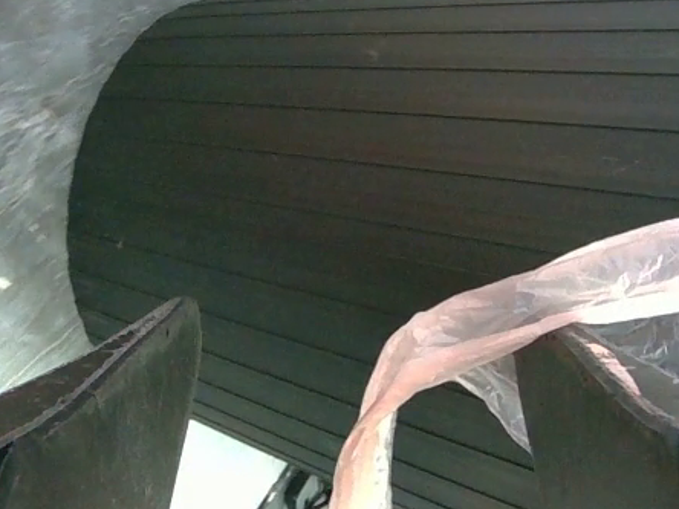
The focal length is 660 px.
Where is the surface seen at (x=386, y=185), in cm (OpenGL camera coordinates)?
(1.2, 1.8, -17.1)

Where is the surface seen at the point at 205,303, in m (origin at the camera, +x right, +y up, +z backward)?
(-0.039, -0.014, -0.198)

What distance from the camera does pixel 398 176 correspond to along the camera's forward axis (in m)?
0.171

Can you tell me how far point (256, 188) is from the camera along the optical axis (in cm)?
19.0

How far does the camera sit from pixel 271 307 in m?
0.185

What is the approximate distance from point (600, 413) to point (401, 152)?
94mm

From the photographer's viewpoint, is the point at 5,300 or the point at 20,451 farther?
the point at 5,300

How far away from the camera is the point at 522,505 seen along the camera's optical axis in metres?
0.158

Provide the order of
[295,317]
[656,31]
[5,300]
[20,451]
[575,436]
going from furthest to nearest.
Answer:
[5,300]
[295,317]
[656,31]
[575,436]
[20,451]

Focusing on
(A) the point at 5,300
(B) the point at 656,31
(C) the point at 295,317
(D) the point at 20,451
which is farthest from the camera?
(A) the point at 5,300

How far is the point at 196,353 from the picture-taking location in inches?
5.89

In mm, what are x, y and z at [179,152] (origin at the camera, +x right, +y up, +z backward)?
(-50, 32, -207)

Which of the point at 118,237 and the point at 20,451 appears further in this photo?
the point at 118,237

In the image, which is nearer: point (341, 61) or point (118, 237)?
point (341, 61)

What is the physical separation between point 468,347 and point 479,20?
0.310 ft

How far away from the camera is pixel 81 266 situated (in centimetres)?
23.0

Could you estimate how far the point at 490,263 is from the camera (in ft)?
0.509

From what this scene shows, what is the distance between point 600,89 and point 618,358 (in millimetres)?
76

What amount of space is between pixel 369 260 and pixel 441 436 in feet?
0.156

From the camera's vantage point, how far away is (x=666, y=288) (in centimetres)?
12.0

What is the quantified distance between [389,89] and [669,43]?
0.231 feet

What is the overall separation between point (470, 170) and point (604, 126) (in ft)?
0.108

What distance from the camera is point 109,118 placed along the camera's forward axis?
0.225 metres
